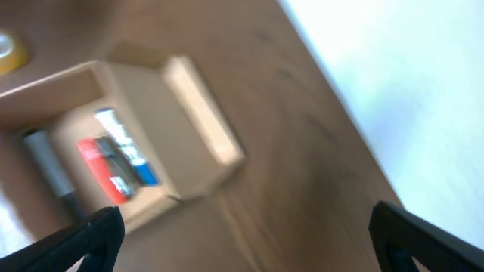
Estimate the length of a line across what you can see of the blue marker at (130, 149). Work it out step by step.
Physical size ≈ 14.2 cm
Opposite edges: (101, 109), (156, 184)
Size in pixels = √((156 − 101)² + (184 − 109)²) = 93 px
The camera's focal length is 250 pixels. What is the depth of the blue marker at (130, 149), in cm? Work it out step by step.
Distance = focal length × physical size ÷ size in pixels = 250 × 14.2 ÷ 93 = 38.2 cm
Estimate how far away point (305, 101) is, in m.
0.497
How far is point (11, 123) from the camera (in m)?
0.307
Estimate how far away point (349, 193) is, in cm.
48.8
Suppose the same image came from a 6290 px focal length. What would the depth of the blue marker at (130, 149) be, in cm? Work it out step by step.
Distance = focal length × physical size ÷ size in pixels = 6290 × 14.2 ÷ 93 = 960.4 cm
